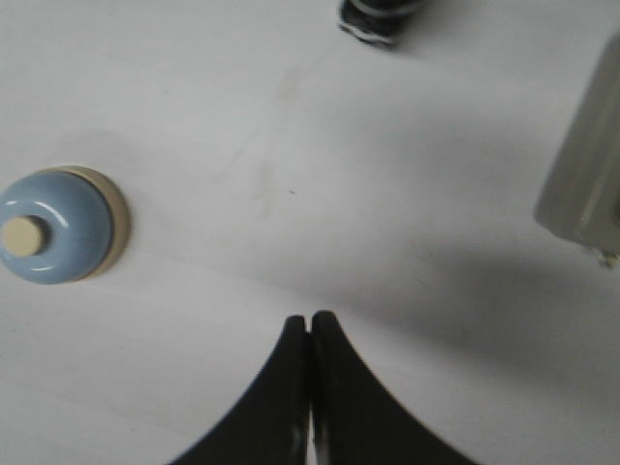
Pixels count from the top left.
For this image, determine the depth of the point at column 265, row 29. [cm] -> 24.3
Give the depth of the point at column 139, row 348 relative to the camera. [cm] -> 27.5
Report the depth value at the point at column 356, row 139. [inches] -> 9.8
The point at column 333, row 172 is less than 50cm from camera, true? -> Yep.
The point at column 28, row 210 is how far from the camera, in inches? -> 9.0
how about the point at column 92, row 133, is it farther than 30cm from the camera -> Nope.
